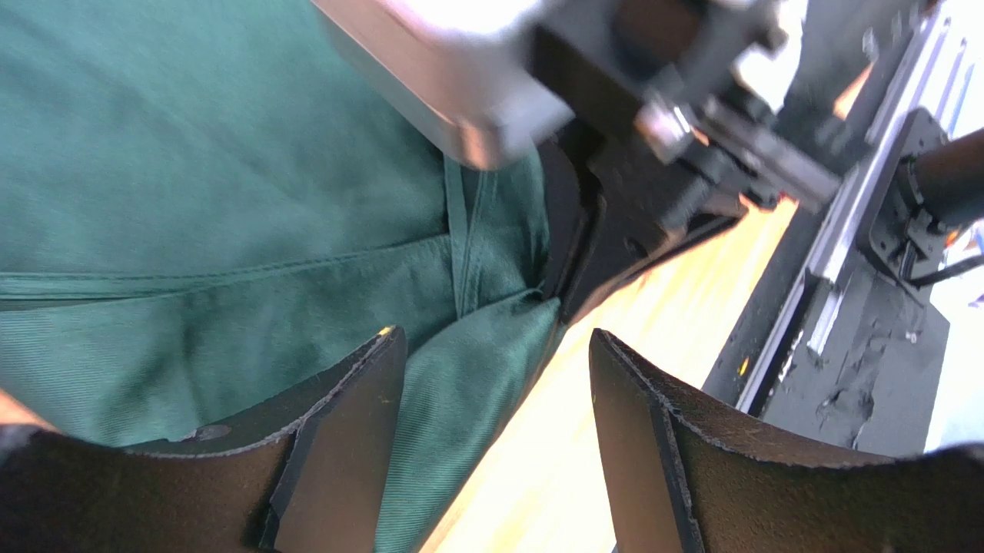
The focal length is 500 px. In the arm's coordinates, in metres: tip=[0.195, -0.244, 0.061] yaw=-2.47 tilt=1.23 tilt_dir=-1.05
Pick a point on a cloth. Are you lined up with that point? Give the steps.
Cloth: pixel (244, 223)
Spot straight below the gripper: (466, 359)
Gap right in the picture ~ -0.079 m
Gap up in the picture ~ 0.049 m
Picture right, in the arm's axes = (cos(yaw), sin(yaw)) = (cos(-2.47), sin(-2.47)) = (-0.783, -0.622)
Picture up, in the arm's axes = (-sin(yaw), cos(yaw)) = (0.622, -0.783)
Move = gap right * picture right + gap up * picture up = -0.079 * (-0.783, -0.622) + 0.049 * (0.622, -0.783) = (0.092, 0.011) m
Goal = tip + move = (0.195, -0.244) + (0.092, 0.011) = (0.287, -0.233) m
Distance to move = sqrt(0.092**2 + 0.011**2) = 0.093 m
Lined up (within 0.02 m)? 0.093 >= 0.02, so no
